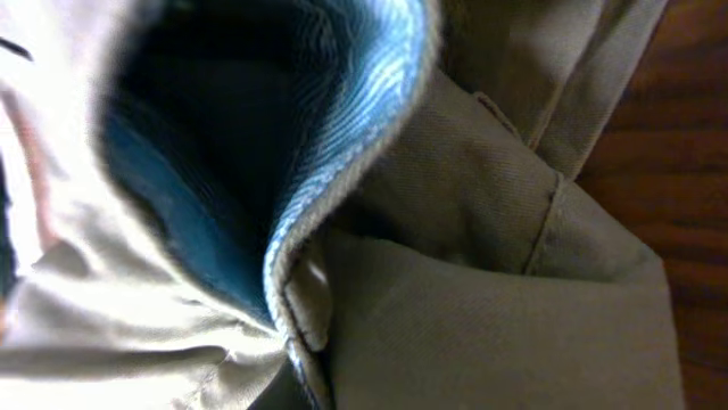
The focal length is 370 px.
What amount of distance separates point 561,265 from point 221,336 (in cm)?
10.9

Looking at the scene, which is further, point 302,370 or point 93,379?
point 93,379

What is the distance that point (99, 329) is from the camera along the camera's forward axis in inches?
6.07

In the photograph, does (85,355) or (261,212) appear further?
(85,355)

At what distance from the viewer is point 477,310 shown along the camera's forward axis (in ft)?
0.24

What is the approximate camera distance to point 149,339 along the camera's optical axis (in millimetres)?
144

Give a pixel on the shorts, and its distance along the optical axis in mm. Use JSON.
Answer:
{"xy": [489, 297], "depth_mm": 75}

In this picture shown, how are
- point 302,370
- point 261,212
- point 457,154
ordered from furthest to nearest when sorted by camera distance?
point 261,212 → point 457,154 → point 302,370

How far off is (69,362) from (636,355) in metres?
0.20

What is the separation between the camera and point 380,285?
77mm

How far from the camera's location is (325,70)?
0.304 ft

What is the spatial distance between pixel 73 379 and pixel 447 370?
0.17m

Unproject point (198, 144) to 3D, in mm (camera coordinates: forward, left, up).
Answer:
(116, 51, 19)

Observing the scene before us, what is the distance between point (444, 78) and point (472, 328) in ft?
0.19

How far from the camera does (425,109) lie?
0.286 ft

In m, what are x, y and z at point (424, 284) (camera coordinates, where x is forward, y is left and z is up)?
(0.076, -0.013, -0.017)

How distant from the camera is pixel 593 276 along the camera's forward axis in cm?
8.4

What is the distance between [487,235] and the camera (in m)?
0.09
